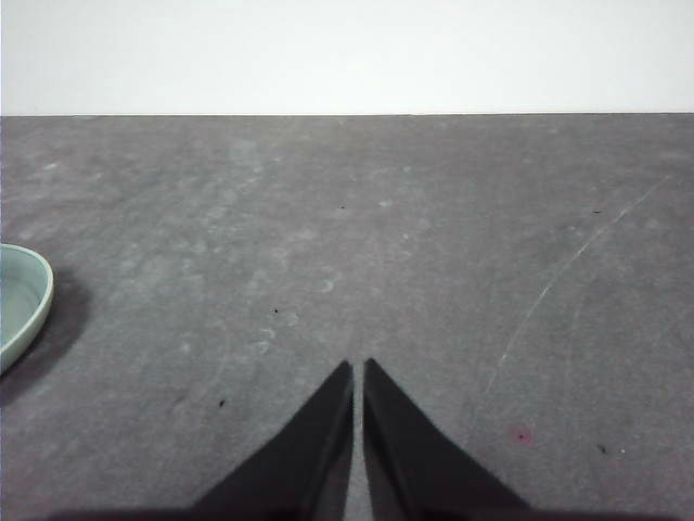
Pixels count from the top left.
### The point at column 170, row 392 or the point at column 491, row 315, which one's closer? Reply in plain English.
The point at column 170, row 392 sits closer.

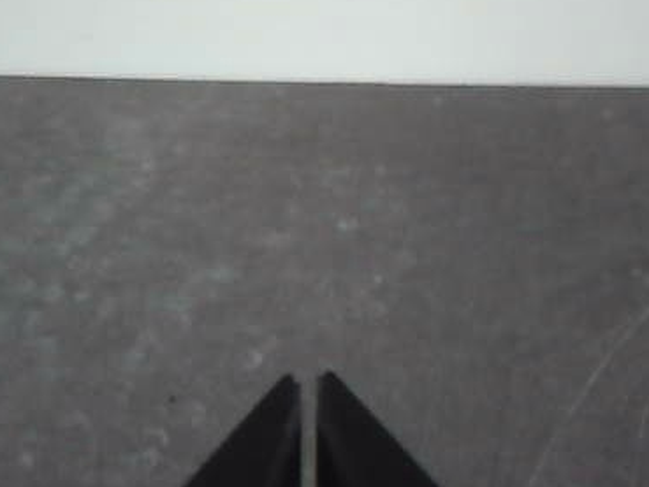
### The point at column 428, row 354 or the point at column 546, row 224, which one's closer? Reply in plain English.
The point at column 428, row 354 sits closer.

